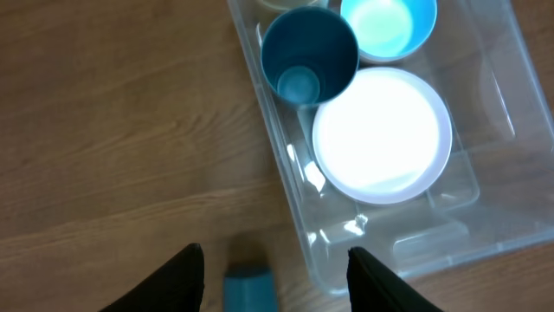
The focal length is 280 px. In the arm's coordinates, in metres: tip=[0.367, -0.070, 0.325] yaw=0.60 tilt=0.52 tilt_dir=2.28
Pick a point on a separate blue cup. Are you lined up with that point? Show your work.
Separate blue cup: pixel (310, 51)
Going straight down, the gripper lands at: (289, 199)
Error right in the picture ≈ 0.025 m
Error up in the picture ≈ 0.182 m
Picture right, in the arm's axes = (cos(yaw), sin(yaw)) = (cos(0.60), sin(0.60)) = (0.825, 0.565)
Picture up, in the arm's axes = (-sin(yaw), cos(yaw)) = (-0.565, 0.825)
Move = error right · picture right + error up · picture up = 0.025 · (0.825, 0.565) + 0.182 · (-0.565, 0.825) = (-0.082, 0.164) m
Goal = tip + move = (0.367, -0.070) + (-0.082, 0.164) = (0.285, 0.094) m
Length of the move = √((-0.082)² + 0.164²) = 0.183 m
Lined up (within 0.02 m)? 0.183 ≥ 0.02, so no
